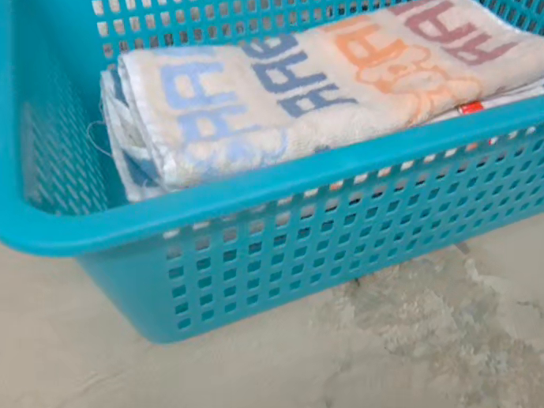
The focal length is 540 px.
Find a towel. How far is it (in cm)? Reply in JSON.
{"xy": [209, 111], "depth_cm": 30.6}
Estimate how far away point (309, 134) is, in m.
0.284
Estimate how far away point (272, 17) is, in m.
0.409
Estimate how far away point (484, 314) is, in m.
0.268
